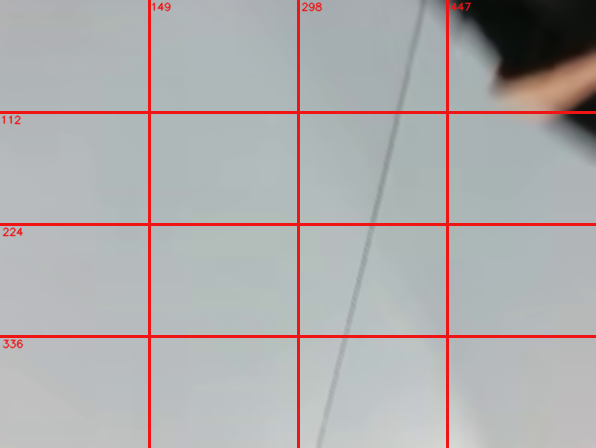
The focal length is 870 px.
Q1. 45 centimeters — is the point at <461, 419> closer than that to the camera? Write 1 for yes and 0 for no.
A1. 0

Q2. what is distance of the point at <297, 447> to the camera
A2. 81.1 centimeters

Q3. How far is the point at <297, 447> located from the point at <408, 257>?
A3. 20.4 centimeters

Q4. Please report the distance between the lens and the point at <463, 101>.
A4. 73.3 centimeters

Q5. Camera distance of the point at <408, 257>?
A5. 77.4 centimeters

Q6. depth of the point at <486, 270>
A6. 81.0 centimeters

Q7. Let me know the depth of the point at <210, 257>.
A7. 70.4 centimeters

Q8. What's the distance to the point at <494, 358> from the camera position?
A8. 85.4 centimeters

